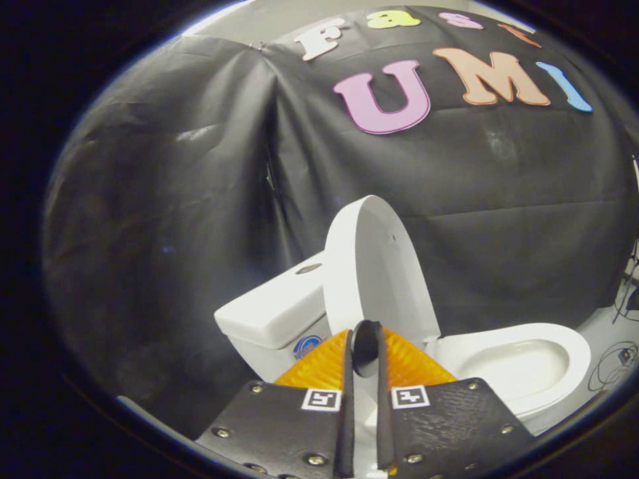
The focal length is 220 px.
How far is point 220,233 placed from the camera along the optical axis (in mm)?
519

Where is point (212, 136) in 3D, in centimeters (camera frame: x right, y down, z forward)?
(-33.9, -34.6, 52.7)

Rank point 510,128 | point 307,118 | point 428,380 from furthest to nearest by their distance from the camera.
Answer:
1. point 307,118
2. point 510,128
3. point 428,380

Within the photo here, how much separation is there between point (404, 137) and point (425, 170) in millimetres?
145

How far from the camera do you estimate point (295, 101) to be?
68.8cm

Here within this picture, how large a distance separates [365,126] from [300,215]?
1.330 ft

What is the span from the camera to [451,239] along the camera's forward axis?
58.8 centimetres

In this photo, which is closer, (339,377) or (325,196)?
(339,377)

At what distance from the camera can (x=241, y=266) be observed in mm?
533

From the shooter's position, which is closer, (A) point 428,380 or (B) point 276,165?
(A) point 428,380

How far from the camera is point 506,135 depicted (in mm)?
407

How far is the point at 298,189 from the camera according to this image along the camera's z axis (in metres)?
0.668

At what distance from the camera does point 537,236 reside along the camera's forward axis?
421 mm

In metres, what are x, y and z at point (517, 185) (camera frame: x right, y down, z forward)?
(0.578, -0.204, 0.435)

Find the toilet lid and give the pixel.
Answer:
(374, 266)

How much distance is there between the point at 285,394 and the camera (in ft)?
0.209

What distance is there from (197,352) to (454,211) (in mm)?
887

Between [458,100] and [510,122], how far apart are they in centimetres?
18.7
